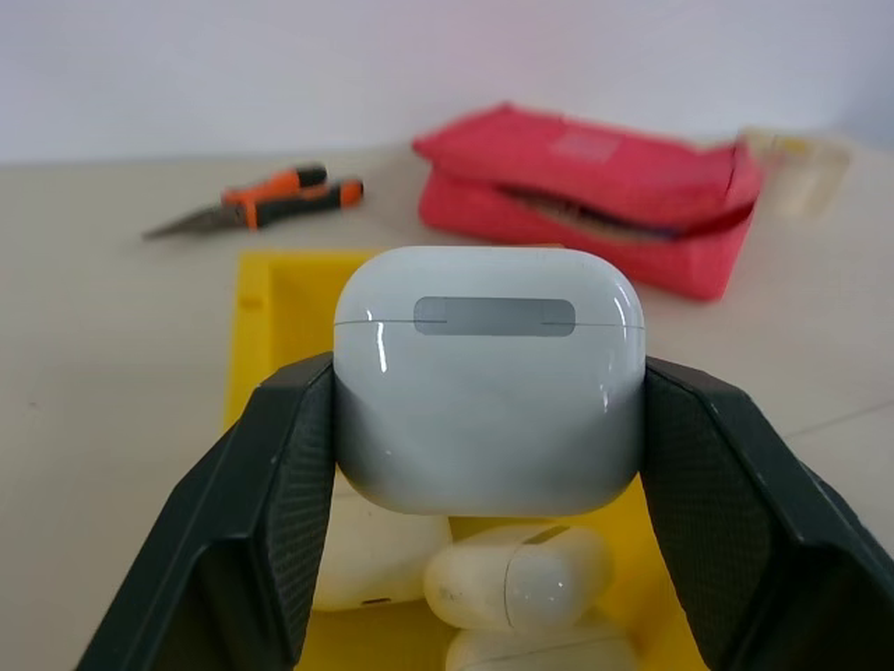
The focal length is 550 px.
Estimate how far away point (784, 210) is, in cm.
49.7
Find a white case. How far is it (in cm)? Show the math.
Position in the image: (492, 362)
Opposite edges: (337, 381), (641, 381)
Span in pixels = 641 - 337 = 304 px
Physical span ~ 4.9 cm
Distance = focal length * physical span / span in pixels = 550 * 4.9 / 304 = 8.9 cm
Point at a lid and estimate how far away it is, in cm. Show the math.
Position in the image: (444, 290)
Opposite edges: (346, 288), (635, 293)
Span in pixels = sqrt((635 - 346)**2 + (293 - 288)**2) = 289 px
Physical span ~ 4.7 cm
Distance = focal length * physical span / span in pixels = 550 * 4.7 / 289 = 8.9 cm
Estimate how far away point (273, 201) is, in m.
0.39
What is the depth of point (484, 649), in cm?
14.5
